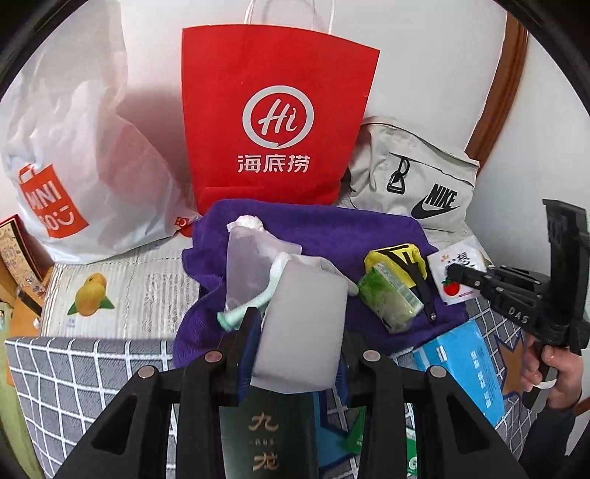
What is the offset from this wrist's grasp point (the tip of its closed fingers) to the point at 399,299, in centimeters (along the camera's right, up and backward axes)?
(11.7, -1.2, -9.1)

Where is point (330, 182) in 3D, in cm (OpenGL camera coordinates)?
(6.0, 11.1, -32.9)

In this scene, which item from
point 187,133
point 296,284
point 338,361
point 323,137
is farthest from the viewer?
point 323,137

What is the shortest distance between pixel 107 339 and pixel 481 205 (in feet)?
2.949

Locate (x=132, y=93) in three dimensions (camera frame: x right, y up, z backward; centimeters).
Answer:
(-25.1, 25.6, -21.9)

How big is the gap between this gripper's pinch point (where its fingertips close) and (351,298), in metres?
0.160

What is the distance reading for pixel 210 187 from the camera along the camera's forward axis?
295 millimetres

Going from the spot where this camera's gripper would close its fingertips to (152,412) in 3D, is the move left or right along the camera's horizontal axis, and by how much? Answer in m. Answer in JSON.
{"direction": "left", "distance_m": 0.042}

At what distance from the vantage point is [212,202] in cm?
31.3

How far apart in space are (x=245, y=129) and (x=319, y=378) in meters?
0.260

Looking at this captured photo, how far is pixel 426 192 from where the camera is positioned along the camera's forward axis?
33.5cm

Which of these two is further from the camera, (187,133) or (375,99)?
(375,99)

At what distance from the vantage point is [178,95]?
0.841ft

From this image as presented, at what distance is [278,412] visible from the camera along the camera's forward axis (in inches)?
5.34

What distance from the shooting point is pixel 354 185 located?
0.379m

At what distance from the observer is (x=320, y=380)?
82mm

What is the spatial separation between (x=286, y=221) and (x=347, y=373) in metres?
0.263

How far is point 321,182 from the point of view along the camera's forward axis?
0.323m

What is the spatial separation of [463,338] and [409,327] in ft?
0.238

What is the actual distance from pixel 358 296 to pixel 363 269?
0.150 ft

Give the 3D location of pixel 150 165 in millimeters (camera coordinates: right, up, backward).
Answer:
(-169, 109, -217)

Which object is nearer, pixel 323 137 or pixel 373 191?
pixel 323 137

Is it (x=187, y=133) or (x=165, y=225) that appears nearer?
(x=187, y=133)

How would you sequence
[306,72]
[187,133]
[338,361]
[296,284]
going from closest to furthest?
[338,361] → [296,284] → [306,72] → [187,133]

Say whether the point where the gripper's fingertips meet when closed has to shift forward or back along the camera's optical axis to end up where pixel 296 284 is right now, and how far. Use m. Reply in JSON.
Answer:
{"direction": "back", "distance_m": 0.019}

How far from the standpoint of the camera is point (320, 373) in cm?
8.4

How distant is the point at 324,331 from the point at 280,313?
0.021 meters
